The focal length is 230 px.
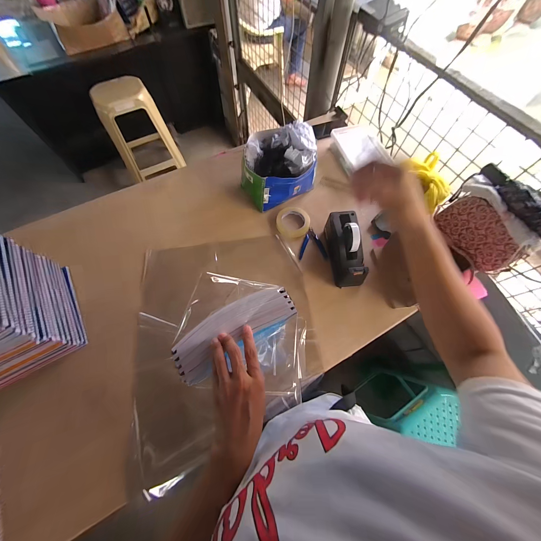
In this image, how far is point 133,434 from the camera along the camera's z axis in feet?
1.746

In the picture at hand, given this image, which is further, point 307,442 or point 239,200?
point 239,200

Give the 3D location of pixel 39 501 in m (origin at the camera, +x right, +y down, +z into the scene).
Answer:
(-0.507, 0.506, 0.501)

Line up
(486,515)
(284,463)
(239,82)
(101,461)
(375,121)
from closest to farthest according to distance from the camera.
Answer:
1. (486,515)
2. (284,463)
3. (101,461)
4. (375,121)
5. (239,82)

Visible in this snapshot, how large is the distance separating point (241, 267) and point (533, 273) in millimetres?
871

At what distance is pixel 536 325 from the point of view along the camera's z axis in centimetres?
74.1

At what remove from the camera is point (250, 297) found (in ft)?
1.259

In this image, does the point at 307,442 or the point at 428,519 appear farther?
the point at 307,442

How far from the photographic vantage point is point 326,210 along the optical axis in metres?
0.803

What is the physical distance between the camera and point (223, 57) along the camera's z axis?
73.22 inches

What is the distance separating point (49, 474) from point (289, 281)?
2.384 ft

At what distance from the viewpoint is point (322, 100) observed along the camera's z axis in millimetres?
1023

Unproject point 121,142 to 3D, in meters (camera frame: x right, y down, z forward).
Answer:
(-1.178, -1.012, 1.801)

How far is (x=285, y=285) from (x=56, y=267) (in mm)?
665

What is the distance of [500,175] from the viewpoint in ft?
2.008

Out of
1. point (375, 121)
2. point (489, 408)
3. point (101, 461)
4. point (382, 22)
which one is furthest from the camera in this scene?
point (375, 121)

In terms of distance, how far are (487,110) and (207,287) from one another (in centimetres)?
89.8

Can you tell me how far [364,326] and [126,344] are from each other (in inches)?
25.95

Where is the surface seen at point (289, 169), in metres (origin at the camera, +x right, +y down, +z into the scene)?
(0.058, -0.315, 0.711)

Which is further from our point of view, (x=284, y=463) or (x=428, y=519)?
(x=284, y=463)

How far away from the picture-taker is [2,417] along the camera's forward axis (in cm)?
52.4

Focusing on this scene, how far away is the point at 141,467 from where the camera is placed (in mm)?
521

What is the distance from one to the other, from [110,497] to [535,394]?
0.832 m
